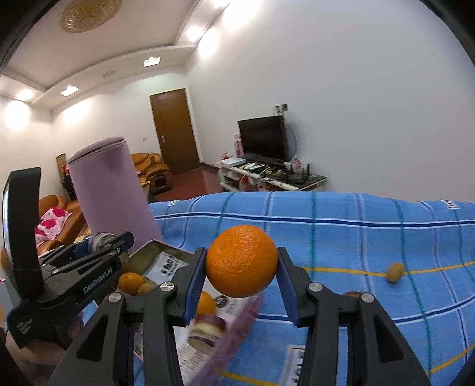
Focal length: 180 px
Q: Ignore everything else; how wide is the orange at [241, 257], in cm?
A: 4.2 cm
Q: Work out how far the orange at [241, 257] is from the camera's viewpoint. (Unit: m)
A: 0.092 m
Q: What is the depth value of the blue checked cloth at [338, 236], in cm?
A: 24.3 cm
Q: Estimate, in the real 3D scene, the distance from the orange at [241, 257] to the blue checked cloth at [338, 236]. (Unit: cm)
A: 21.2 cm
